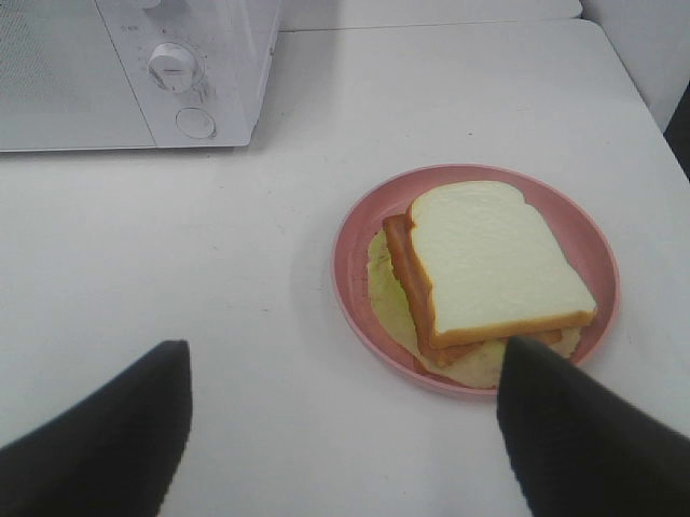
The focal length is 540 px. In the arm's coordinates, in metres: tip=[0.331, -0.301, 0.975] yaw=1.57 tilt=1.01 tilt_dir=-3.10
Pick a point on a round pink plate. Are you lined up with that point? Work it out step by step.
Round pink plate: at (356, 231)
Going straight down, the gripper lands: below the picture
Error right in the picture: about 0.000 m
Error up in the picture: about 0.219 m
Picture right, in the arm's axes = (cos(yaw), sin(yaw)) = (cos(1.57), sin(1.57)) = (0.001, 1.000)
Picture up, in the arm's axes = (-sin(yaw), cos(yaw)) = (-1.000, 0.001)
Move = error right * picture right + error up * picture up = 0.000 * (0.001, 1.000) + 0.219 * (-1.000, 0.001) = (-0.219, 0.000) m
Goal = tip + move = (0.331, -0.301) + (-0.219, 0.000) = (0.112, -0.301) m
Distance to move = sqrt((-0.219)^2 + 0.000^2) = 0.219 m
Lined up (within 0.02 m)? 0.219 >= 0.02, so no
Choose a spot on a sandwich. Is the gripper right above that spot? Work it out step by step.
Sandwich: at (485, 270)
Going straight down, the gripper lands: below the picture
Error right in the picture: about 0.087 m
Error up in the picture: about 0.154 m
Picture right, in the arm's axes = (cos(yaw), sin(yaw)) = (cos(1.57), sin(1.57)) = (0.001, 1.000)
Picture up, in the arm's axes = (-sin(yaw), cos(yaw)) = (-1.000, 0.001)
Move = error right * picture right + error up * picture up = 0.087 * (0.001, 1.000) + 0.154 * (-1.000, 0.001) = (-0.154, 0.087) m
Goal = tip + move = (0.331, -0.301) + (-0.154, 0.087) = (0.177, -0.214) m
Distance to move = sqrt((-0.154)^2 + 0.087^2) = 0.177 m
Lined up (within 0.02 m)? 0.177 >= 0.02, so no
